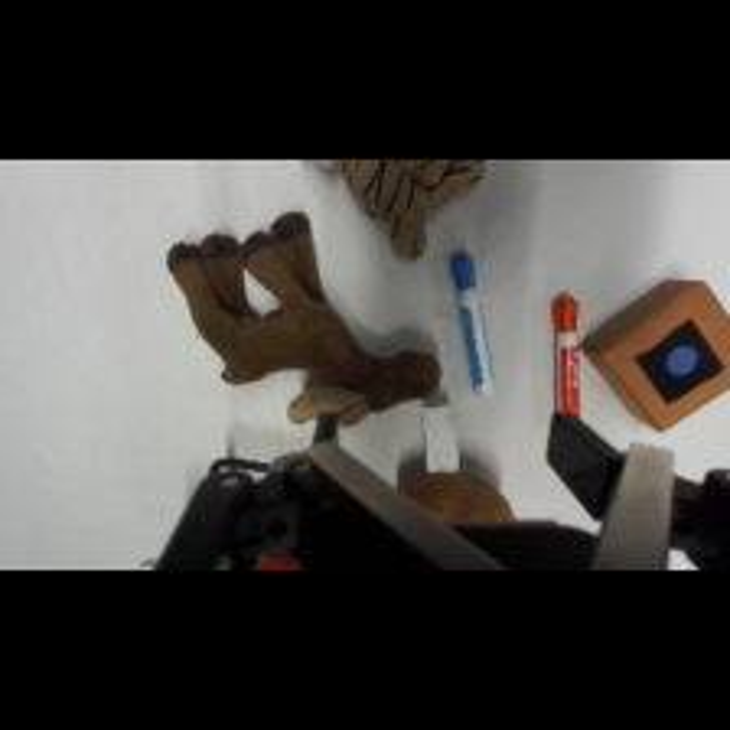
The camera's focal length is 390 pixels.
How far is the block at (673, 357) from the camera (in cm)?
29.6
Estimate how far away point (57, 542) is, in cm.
42.4
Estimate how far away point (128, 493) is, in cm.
40.4
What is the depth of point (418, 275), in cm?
33.5
